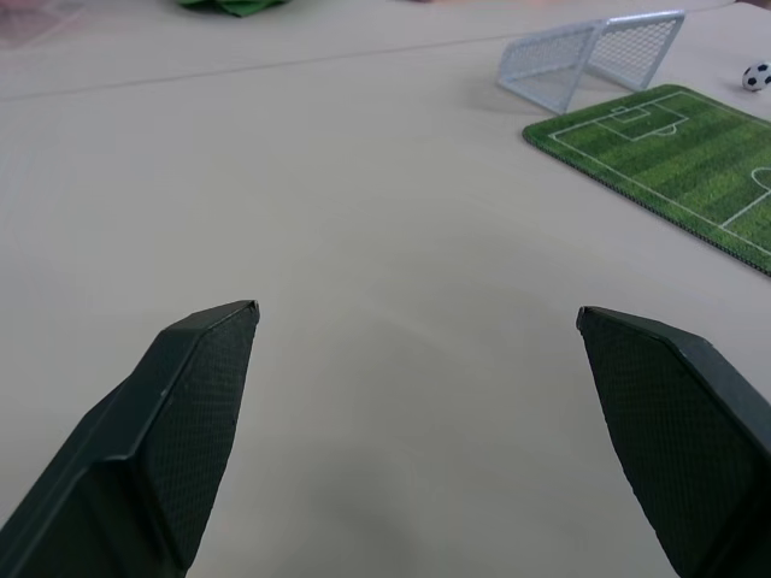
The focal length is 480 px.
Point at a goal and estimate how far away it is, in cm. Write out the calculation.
Position in the image: (552, 69)
Edges: (502, 85), (671, 43)
Span in pixels = √((671 - 502)² + (85 - 43)²) = 174 px
True span ≈ 12.6 cm
Distance from the camera = focal length × true span / span in pixels = 480 × 12.6 / 174 = 34.8 cm
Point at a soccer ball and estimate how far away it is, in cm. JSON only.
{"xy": [753, 75], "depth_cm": 38.3}
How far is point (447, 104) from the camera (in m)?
0.306
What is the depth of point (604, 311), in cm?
9.6
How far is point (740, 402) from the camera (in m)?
0.061
